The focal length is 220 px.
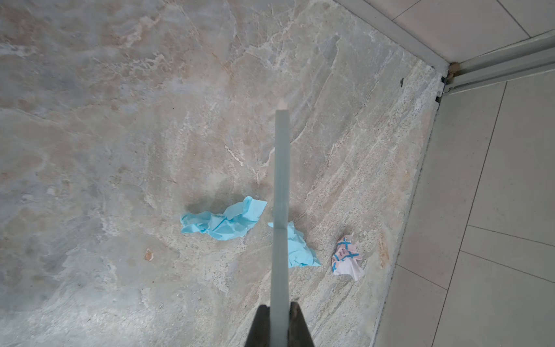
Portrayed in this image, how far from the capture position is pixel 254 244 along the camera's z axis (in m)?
0.252

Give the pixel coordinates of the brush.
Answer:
(281, 171)

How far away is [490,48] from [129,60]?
0.451 meters

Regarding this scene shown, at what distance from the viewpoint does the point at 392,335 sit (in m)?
0.372

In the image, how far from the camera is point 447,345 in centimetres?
30.5

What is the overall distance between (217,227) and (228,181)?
48mm

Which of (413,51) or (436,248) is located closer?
(413,51)

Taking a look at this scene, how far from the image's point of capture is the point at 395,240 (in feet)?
1.106

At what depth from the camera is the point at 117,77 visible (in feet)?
0.641

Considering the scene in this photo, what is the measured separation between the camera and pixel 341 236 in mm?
298

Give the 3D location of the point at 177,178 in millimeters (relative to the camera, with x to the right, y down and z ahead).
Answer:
(-101, 6, 217)

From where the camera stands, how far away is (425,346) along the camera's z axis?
32.8cm

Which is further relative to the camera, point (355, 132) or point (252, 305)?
point (355, 132)

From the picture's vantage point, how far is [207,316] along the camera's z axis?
0.772 feet

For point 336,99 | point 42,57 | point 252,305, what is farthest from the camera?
point 336,99

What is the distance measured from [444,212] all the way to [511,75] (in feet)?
0.641

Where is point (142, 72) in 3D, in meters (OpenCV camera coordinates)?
(-0.122, -0.084, 0.202)

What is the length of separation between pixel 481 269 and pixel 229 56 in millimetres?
410
